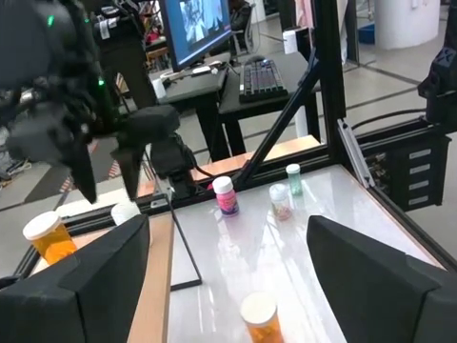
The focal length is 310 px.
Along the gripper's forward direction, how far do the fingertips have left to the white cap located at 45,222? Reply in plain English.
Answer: Looking down the gripper's axis, the fingertips are behind the white cap located at 45,222 by 242 mm.
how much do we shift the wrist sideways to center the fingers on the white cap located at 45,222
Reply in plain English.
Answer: I need to move sideways to line up with the white cap located at 45,222, and the move is 206 mm left.
